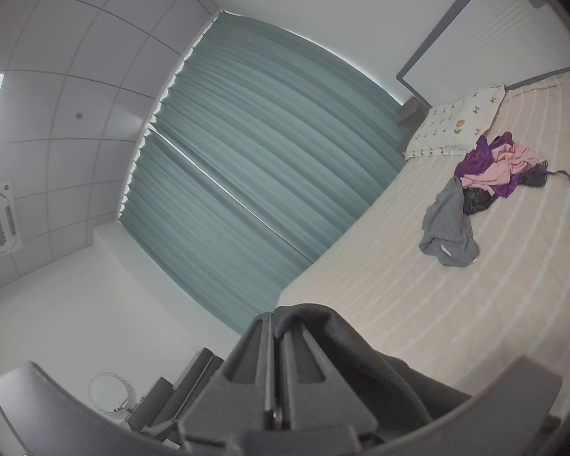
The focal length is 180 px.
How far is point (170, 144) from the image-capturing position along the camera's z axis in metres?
1.692

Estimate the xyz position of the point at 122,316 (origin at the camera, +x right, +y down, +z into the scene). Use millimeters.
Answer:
(-2084, 1182, 1609)

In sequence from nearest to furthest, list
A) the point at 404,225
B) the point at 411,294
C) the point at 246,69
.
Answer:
the point at 411,294 → the point at 404,225 → the point at 246,69

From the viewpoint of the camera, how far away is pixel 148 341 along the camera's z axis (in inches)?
65.11

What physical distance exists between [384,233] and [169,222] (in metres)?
2.306

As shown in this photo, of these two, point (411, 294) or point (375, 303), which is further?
point (375, 303)

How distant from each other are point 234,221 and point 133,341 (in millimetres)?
2029

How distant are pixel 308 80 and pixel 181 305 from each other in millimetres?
3038

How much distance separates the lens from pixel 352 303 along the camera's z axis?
679 millimetres

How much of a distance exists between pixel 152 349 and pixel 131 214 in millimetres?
1951

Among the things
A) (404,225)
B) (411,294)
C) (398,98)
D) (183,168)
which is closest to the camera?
(411,294)

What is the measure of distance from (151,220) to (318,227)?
2.193m

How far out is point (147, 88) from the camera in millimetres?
1290

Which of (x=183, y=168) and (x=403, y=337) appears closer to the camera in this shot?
(x=403, y=337)

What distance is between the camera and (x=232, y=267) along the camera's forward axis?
2024 millimetres

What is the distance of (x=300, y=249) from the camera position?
179.9cm

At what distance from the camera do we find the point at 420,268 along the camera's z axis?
1.625ft

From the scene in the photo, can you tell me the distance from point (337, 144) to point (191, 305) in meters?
2.674

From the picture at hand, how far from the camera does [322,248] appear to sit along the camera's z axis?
175.6cm

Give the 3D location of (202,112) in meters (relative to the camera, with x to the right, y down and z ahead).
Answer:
(-0.856, -1.221, 1.539)

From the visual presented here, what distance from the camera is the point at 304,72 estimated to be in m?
1.300

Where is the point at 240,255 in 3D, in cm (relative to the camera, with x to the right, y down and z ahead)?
(-49.6, 31.1, 194.9)

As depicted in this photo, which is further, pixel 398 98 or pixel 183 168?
pixel 183 168
